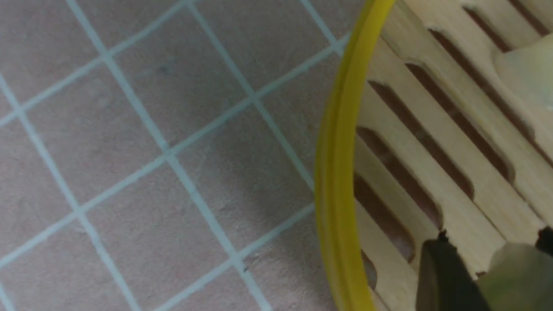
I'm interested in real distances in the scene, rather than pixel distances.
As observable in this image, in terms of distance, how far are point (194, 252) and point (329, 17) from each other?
96 mm

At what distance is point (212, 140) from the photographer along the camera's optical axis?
0.600 ft

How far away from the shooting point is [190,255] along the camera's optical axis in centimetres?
17.8

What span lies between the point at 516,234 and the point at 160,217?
117mm

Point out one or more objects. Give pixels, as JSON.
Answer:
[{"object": "dumpling", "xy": [535, 303]}]

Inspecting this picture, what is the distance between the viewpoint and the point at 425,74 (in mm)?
172

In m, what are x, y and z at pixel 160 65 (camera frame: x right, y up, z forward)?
(-0.042, 0.033, 0.188)

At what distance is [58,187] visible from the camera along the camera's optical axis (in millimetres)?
186

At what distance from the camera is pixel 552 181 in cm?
16.2

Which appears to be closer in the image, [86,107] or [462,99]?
[462,99]

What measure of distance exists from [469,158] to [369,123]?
3.4cm

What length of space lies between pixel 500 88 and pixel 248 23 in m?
0.090

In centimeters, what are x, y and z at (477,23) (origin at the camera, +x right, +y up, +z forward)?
(6.8, 4.5, 17.4)

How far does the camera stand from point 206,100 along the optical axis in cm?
18.5

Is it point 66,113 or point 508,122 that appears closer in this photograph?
point 508,122

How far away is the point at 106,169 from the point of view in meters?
0.185

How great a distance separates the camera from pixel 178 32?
19.0cm
